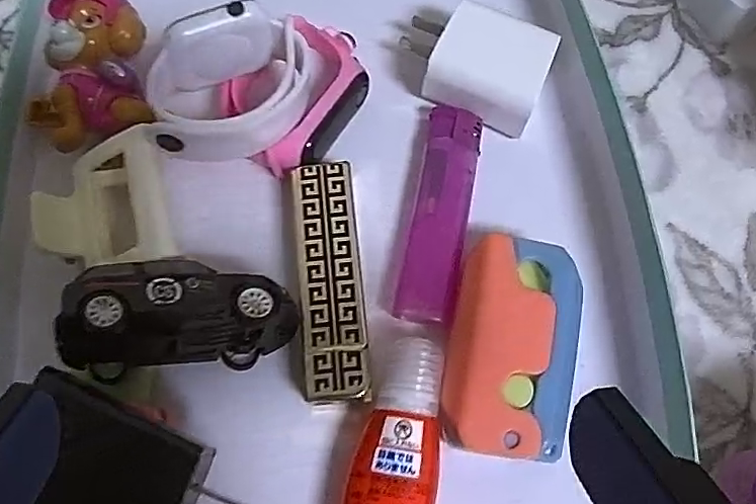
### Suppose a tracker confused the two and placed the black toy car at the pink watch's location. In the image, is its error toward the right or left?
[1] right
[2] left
[1] right

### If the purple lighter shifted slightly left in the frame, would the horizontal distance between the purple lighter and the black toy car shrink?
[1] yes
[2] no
[1] yes

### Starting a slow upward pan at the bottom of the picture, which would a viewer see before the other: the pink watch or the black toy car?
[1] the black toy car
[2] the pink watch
[1] the black toy car

